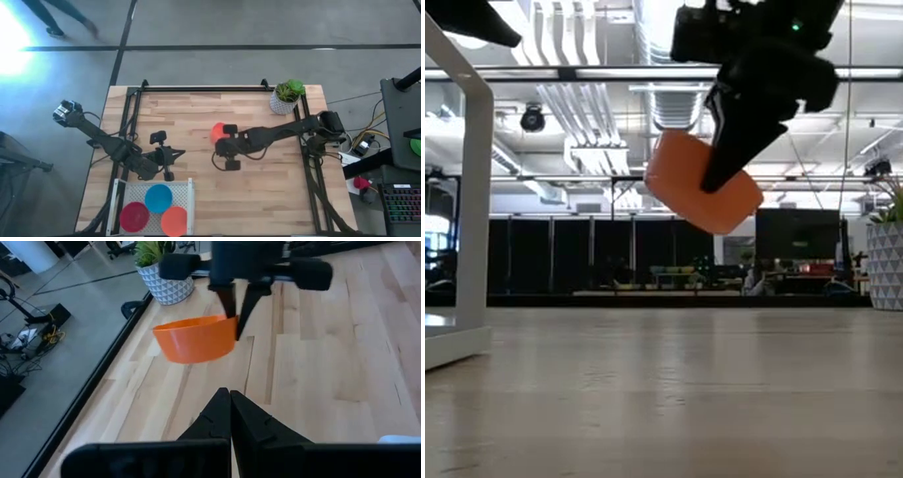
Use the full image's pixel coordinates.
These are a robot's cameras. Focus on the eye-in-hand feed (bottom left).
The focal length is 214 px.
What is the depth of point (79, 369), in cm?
217.4
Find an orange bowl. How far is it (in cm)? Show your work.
Pixel: (194, 339)
Edge pixels: (160, 345), (235, 334)
Size in pixels = sqrt((235 - 160)**2 + (345 - 334)**2) = 76 px
Physical size ~ 9.4 cm
Distance from the camera = focal length * physical size / size in pixels = 214 * 9.4 / 76 = 26.5 cm
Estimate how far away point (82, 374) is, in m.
2.09
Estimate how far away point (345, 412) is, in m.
0.29
